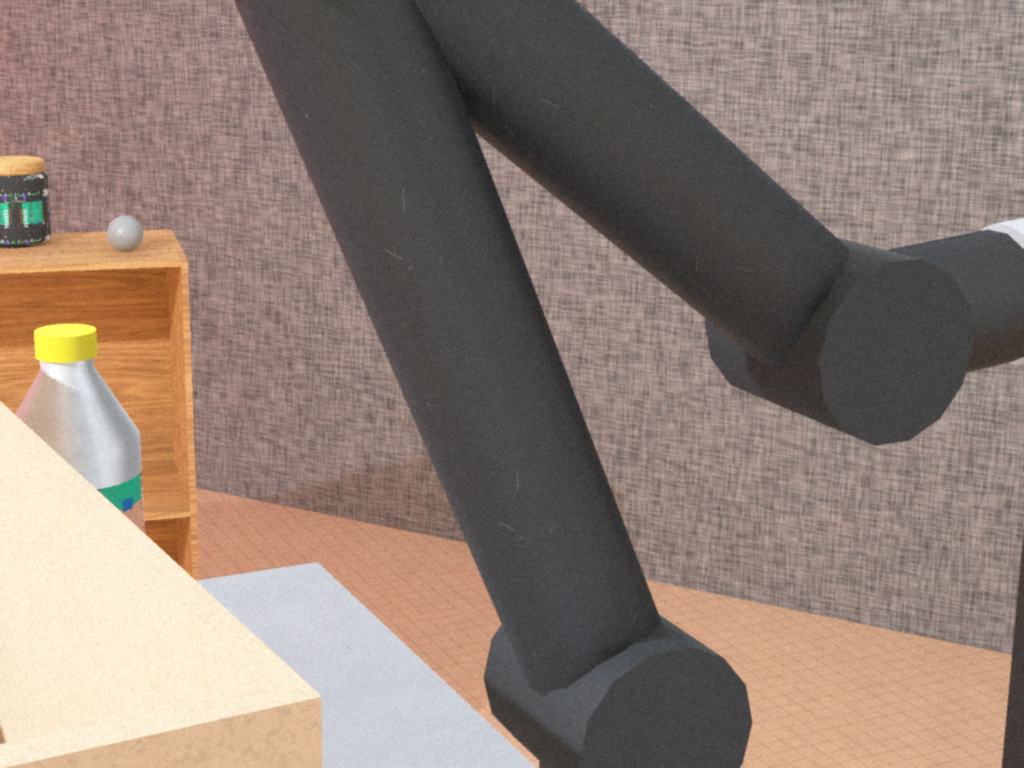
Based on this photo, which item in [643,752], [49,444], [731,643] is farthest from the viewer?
[731,643]

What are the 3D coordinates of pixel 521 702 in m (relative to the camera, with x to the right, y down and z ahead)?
(0.003, 0.105, 0.559)

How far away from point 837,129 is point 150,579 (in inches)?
113.40

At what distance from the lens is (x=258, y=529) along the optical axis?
3.852 m

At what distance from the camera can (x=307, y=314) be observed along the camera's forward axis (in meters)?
3.861

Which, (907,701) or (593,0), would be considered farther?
(593,0)

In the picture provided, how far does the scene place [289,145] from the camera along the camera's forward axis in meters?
3.784

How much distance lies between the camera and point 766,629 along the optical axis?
130.87 inches

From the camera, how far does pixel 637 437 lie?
351.3 centimetres

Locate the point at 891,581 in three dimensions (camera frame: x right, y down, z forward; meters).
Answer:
(0.740, 0.385, 3.307)

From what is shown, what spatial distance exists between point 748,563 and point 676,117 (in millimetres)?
3002

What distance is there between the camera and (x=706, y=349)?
11.134 ft

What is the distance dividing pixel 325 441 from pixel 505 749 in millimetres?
3130

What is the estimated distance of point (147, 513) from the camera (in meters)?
2.044

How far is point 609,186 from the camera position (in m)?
0.511

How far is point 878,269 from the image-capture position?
1.815ft

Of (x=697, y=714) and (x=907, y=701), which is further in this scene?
(x=907, y=701)

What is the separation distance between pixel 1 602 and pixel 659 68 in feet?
9.405

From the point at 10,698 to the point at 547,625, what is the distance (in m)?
0.190

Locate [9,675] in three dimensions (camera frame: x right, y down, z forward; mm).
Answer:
(-169, 98, 572)

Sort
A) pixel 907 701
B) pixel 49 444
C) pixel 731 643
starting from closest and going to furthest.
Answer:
pixel 49 444 < pixel 907 701 < pixel 731 643

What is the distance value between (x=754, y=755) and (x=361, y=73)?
2493 millimetres

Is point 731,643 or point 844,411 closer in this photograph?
point 844,411
